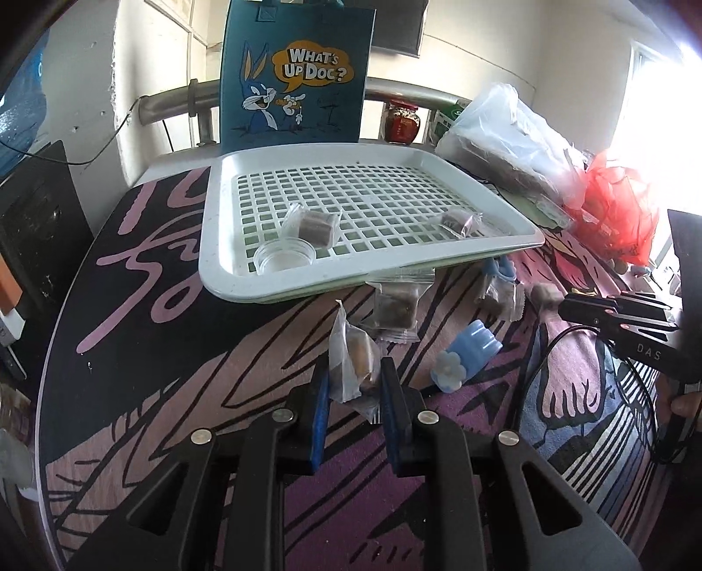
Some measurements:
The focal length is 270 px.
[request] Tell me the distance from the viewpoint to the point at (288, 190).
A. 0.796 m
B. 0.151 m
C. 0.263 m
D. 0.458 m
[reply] C
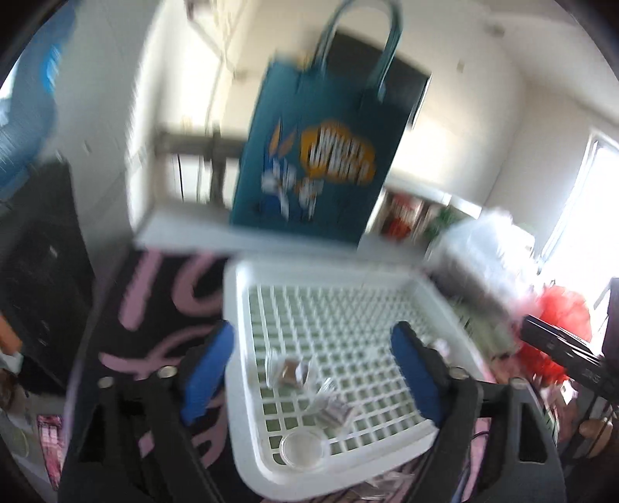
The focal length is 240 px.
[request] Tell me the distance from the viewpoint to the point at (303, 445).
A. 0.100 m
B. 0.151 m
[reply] B
